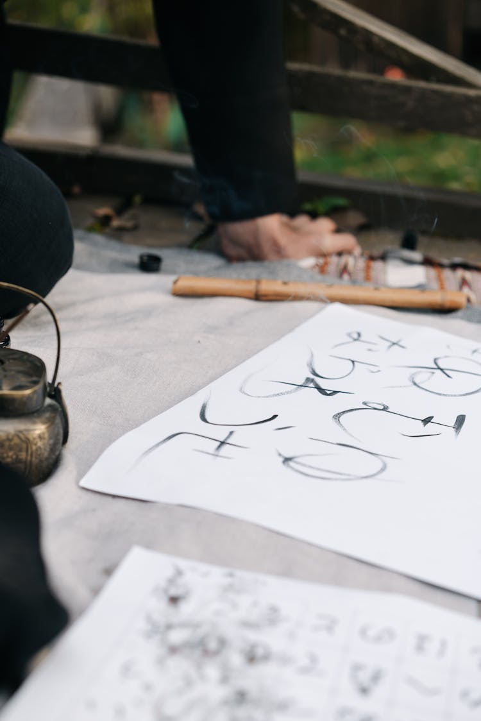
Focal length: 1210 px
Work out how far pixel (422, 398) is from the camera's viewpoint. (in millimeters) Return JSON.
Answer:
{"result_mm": 1357}
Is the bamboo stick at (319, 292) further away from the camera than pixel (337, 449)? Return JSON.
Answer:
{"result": true}
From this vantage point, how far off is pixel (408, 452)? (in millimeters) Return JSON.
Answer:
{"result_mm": 1260}
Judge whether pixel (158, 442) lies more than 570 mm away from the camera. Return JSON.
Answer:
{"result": true}
